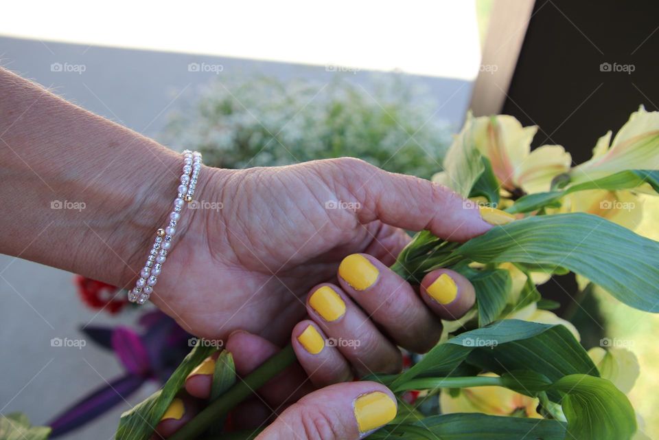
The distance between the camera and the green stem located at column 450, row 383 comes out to 32.4 cm.
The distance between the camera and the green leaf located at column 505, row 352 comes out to 32.8 cm.
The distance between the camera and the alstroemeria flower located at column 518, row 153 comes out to 37.1 cm.
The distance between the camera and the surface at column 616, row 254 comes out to 30.7 cm.
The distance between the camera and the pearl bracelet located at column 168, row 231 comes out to 37.9 cm.
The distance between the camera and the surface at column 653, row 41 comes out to 37.9 cm.
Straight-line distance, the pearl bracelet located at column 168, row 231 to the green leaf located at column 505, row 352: 15.2 cm.
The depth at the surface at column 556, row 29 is 42.3 cm.
